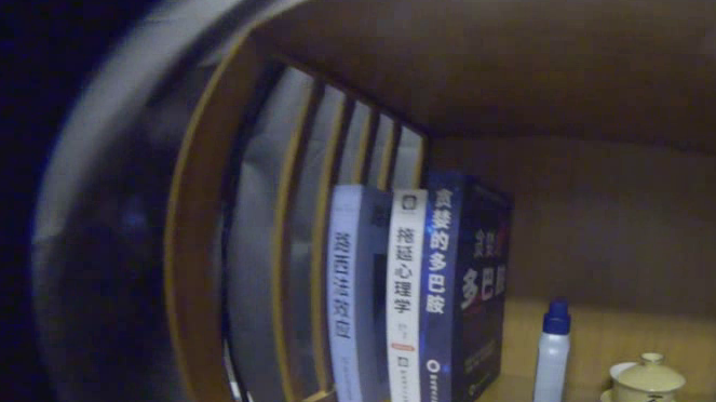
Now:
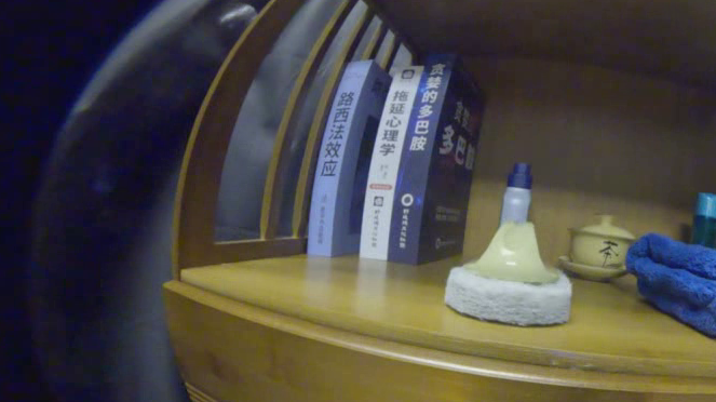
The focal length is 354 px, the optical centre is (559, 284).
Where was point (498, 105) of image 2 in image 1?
[526, 206]
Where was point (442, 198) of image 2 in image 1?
[470, 349]
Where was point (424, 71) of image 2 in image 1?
[429, 200]
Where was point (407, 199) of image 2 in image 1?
[433, 365]
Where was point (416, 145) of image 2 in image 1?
[433, 306]
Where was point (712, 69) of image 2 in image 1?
out of view
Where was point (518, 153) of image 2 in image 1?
[554, 266]
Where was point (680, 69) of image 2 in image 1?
out of view
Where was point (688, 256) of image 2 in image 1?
out of view
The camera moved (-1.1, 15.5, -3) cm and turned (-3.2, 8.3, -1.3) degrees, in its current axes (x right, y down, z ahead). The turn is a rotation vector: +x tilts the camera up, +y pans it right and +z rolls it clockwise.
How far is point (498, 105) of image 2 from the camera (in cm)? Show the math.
Match in image 1: (526, 206)
Lens distortion: too large to triangulate
Depth ≈ 44.3 cm
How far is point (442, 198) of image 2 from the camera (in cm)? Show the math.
Match in image 1: (470, 349)
Lens distortion: too large to triangulate
Depth ≈ 36.0 cm
